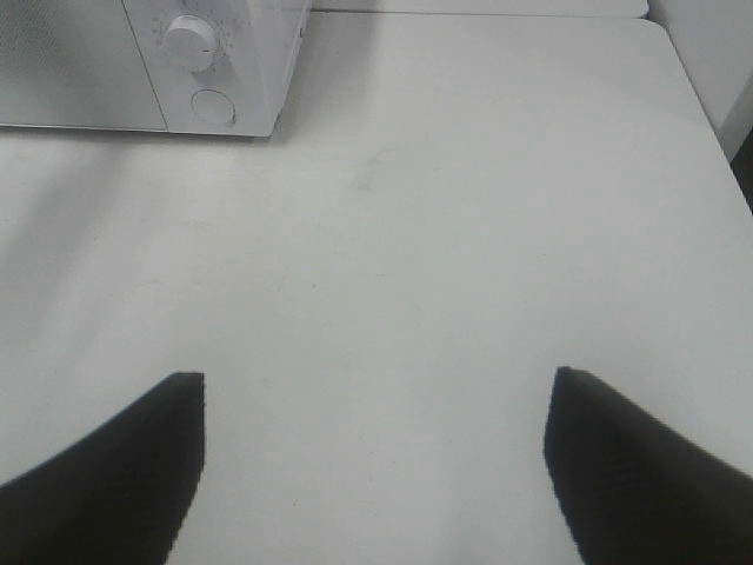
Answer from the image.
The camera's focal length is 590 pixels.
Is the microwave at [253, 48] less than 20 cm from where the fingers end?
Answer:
no
